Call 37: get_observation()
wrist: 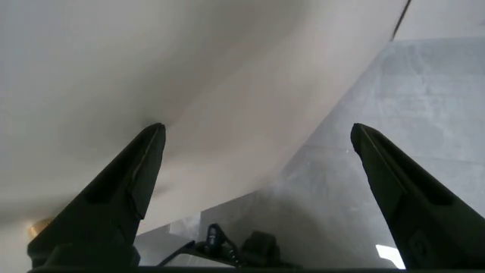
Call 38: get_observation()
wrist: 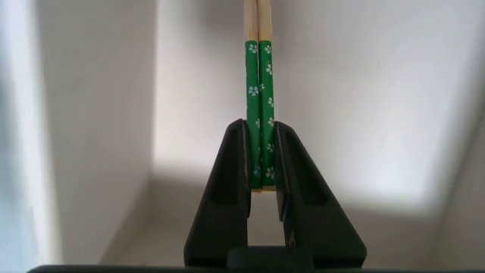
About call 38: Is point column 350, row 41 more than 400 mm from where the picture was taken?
nope
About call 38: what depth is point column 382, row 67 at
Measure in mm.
Estimated at 240 mm.
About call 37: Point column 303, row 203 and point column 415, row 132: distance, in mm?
About 297 mm, straight-line.
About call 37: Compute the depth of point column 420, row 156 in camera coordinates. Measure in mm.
It's about 537 mm away.
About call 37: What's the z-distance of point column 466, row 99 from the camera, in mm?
514 mm.
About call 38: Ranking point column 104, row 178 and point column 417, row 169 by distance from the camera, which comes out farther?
Point column 417, row 169 is more distant.
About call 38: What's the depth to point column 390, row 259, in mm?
Around 276 mm.
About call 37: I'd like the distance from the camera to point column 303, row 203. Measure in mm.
Close to 618 mm.
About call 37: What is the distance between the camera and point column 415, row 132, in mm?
Maybe 545 mm.
